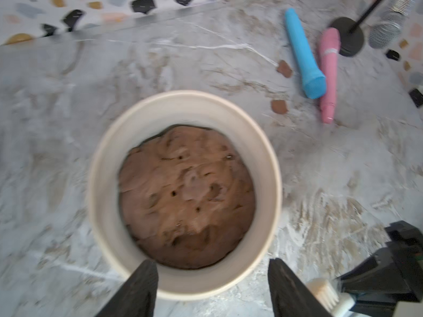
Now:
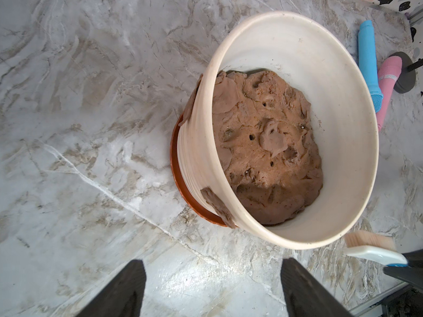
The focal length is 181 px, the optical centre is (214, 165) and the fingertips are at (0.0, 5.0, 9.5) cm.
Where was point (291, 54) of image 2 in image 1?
[183, 111]
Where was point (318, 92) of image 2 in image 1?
[224, 127]
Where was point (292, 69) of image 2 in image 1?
[195, 118]
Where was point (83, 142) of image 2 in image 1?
[57, 237]
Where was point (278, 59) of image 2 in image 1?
[177, 117]
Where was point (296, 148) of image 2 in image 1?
[221, 183]
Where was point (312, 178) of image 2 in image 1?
[243, 205]
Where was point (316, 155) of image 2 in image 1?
[247, 179]
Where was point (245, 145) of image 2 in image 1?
[167, 204]
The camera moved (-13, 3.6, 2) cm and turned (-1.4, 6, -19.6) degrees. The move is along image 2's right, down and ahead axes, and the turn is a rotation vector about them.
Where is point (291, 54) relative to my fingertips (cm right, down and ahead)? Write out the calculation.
In image 1: (183, 111)
Lens distortion: small
With the camera's turn undone = (183, 111) rotated by (1.4, -6, 19.6) degrees = (185, 94)
Disparity in x = 185 − 291 = -106 px
Pixels from centre = 185 − 214 = -29 px
Depth = (focal length × move right − pixels from centre × move ahead) / disparity = (181 × (-13) − (-29) × 2) / (-106) = (-2353 − (-58)) / (-106) = -2295 / (-106) = 21.7 cm
Right of the camera ≈ 9.3 cm
Down from the camera ≈ -12.6 cm
From the fingertips = (right, down, depth) − fingertips = (9.3, -12.6, 21.7) − (0.0, 5.0, 9.5) = (9.3, -17.6, 12.2) cm
Between the fingers? no
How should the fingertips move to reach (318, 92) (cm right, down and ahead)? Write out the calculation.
In image 1: (224, 127)
Lens distortion: small
With the camera's turn undone = (224, 127) rotated by (1.4, -6, 19.6) degrees = (218, 125)
Disparity in x = 218 − 318 = -100 px
Pixels from centre = 218 − 214 = 4 px
Depth = (focal length × move right − pixels from centre × move ahead) / disparity = (181 × (-13) − 4 × 2) / (-100) = (-2353 − 8) / (-100) = -2361 / (-100) = 23.6 cm
Right of the camera ≈ 13.6 cm
Down from the camera ≈ -9.0 cm
From the fingertips = (right, down, depth) − fingertips = (13.6, -9.0, 23.6) − (0.0, 5.0, 9.5) = (13.6, -14.0, 14.1) cm
Between the fingers? no
